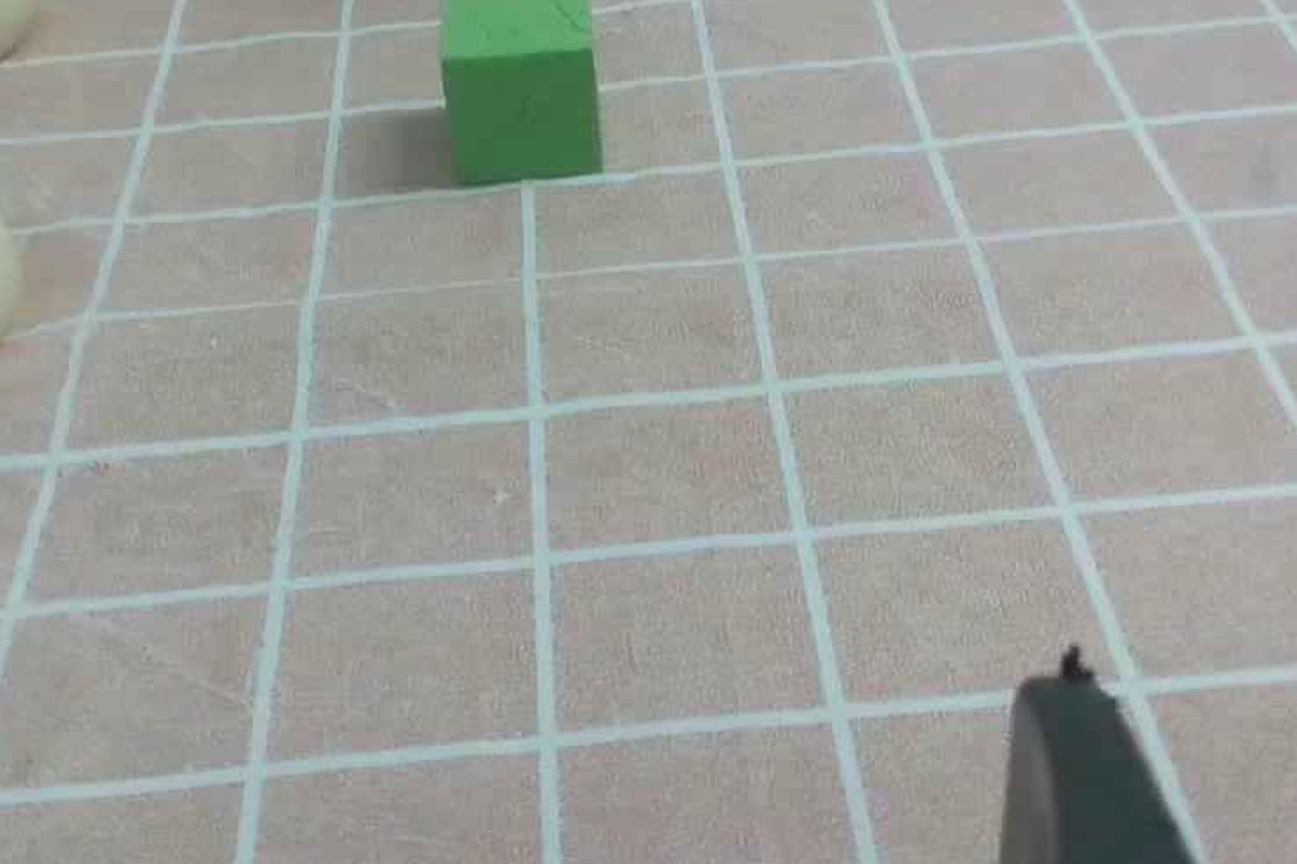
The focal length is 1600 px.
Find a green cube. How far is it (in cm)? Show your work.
Position in the image: (518, 22)
Endpoints: (444, 87), (596, 72)
Size in the image = sqrt((596 - 444)^2 + (87 - 72)^2) = 153 px
Actual size ≈ 3.4 cm
Distance from the camera = focal length * actual size / size in the image = 1600 * 3.4 / 153 = 35.6 cm
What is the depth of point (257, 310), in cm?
35.1
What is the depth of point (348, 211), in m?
0.376
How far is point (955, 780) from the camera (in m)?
0.252
